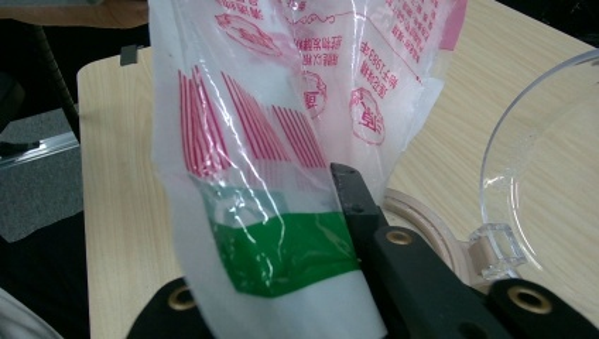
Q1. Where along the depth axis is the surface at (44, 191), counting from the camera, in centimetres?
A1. 107.0 centimetres.

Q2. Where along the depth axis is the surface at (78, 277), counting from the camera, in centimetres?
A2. 31.2 centimetres.

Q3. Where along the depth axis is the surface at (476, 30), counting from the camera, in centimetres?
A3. 41.8 centimetres.

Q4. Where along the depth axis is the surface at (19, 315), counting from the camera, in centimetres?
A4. 27.7 centimetres.

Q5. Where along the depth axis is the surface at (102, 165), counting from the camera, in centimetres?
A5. 29.3 centimetres.

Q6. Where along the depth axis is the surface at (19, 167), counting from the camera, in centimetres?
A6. 113.4 centimetres.

